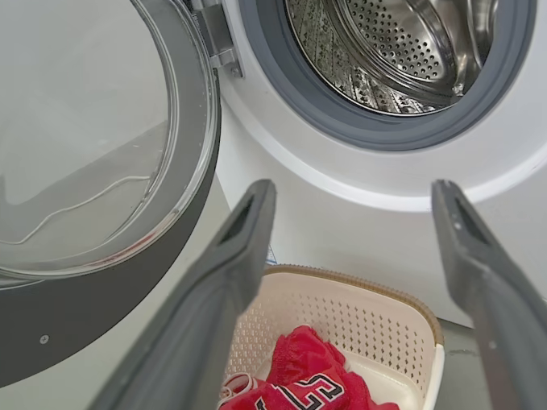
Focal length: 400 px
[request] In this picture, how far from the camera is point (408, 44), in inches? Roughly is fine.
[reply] 30 inches.
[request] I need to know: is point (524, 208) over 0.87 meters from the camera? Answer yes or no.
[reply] No.
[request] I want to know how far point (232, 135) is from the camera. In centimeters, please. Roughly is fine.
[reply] 63 centimeters.
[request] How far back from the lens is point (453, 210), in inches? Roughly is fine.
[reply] 3 inches.
